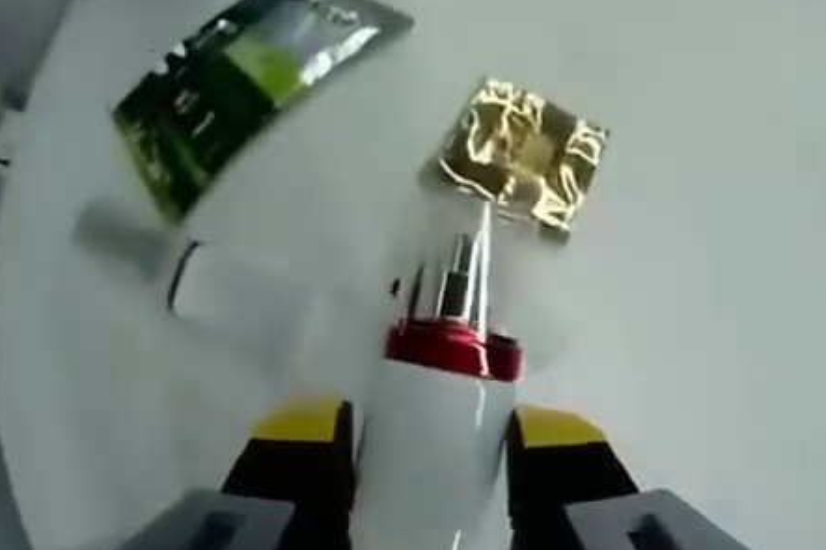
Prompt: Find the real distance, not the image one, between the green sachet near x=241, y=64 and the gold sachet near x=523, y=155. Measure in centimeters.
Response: approximately 15.6 cm

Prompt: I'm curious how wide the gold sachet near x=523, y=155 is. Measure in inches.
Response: approximately 2.4 in

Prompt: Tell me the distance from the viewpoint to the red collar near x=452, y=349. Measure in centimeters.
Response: approximately 9.5 cm

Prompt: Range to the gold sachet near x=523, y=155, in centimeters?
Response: approximately 16.1 cm

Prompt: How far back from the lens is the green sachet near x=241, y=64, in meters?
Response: approximately 0.184 m

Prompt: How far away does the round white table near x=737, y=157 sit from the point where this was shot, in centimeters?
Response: approximately 16.0 cm

